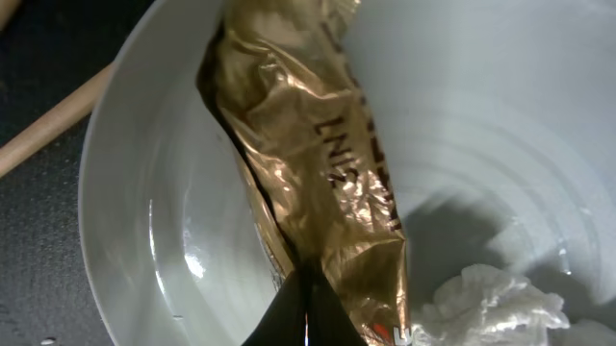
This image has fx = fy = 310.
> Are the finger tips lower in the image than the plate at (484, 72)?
Yes.
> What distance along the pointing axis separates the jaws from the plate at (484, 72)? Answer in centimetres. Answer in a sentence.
The fingertips would come level with the plate at (484, 72) after a forward move of 0.6cm.
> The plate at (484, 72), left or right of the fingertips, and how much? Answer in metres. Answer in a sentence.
To line the gripper up with the plate at (484, 72), it needs to move 0.043m right.
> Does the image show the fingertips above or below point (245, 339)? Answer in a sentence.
In the image, the fingertips are above point (245, 339).
